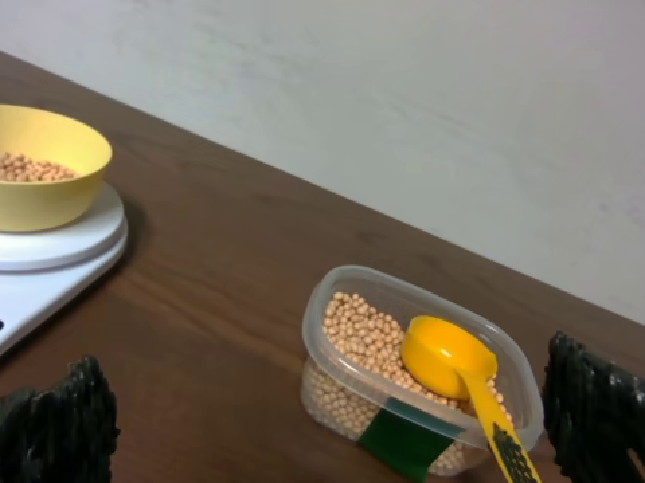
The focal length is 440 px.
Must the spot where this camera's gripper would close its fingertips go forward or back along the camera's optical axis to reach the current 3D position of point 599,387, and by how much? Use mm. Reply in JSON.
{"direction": "back", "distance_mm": 19}

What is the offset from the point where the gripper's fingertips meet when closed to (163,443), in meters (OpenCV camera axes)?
(-0.089, 0.080, 0.150)

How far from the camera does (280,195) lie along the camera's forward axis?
56.1 cm

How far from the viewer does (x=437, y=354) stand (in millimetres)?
289

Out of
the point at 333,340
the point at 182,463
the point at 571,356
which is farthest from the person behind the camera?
the point at 333,340

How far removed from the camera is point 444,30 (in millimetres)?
515

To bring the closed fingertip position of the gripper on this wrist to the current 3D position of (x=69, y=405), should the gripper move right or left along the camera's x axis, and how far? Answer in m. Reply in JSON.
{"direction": "left", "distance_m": 0.047}

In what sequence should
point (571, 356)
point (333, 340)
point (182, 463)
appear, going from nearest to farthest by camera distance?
1. point (571, 356)
2. point (182, 463)
3. point (333, 340)

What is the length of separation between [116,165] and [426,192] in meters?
0.40

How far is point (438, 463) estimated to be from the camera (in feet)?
0.91

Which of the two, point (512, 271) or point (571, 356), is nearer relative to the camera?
point (571, 356)

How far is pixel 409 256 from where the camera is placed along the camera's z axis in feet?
1.80

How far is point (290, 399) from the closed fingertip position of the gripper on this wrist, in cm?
22.2

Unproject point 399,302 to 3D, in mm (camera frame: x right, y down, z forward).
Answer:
(59, 47, 337)

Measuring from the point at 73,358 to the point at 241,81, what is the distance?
428mm

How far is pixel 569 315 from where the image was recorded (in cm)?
57.8

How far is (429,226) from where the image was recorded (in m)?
0.63

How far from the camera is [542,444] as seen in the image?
13.92 inches

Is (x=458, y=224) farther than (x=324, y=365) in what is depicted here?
Yes

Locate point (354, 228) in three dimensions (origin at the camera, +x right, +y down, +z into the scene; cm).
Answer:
(4.0, -1.6, 55.7)

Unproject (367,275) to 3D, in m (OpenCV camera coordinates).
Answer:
(0.034, 0.026, 0.333)

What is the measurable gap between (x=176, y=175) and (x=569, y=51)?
1.572ft

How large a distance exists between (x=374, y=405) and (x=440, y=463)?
0.06 m

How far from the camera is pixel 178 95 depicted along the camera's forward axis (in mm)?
603

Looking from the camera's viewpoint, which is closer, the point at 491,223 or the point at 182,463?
the point at 182,463

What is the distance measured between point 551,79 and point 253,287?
0.43 m

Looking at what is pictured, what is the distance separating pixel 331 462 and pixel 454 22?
1.594ft
